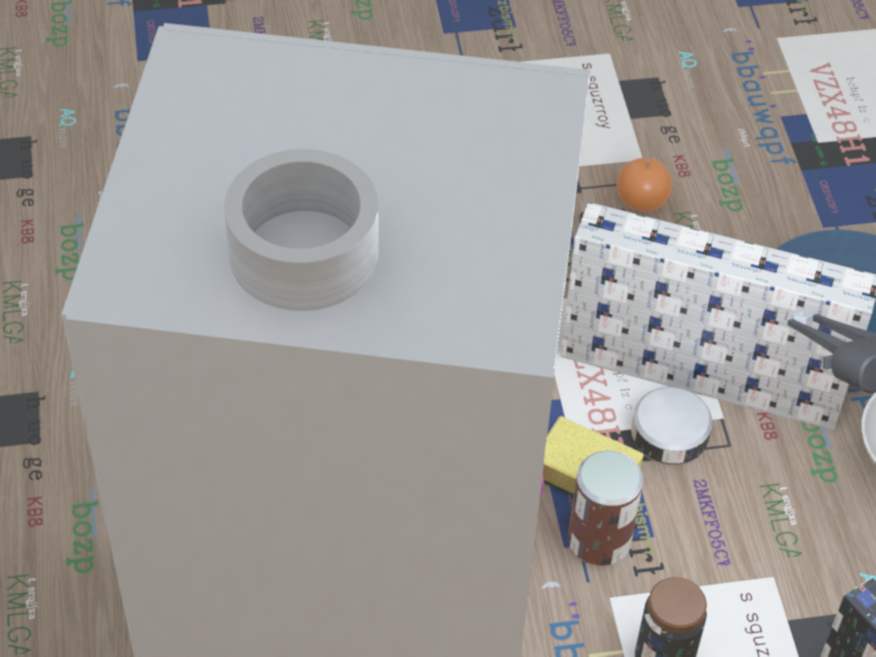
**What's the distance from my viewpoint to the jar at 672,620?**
1.76 meters.

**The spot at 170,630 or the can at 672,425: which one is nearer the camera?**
The spot at 170,630.

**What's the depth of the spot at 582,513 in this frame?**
1.86 meters.

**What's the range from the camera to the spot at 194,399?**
1.24 meters.

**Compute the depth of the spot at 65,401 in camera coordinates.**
2.04 meters.

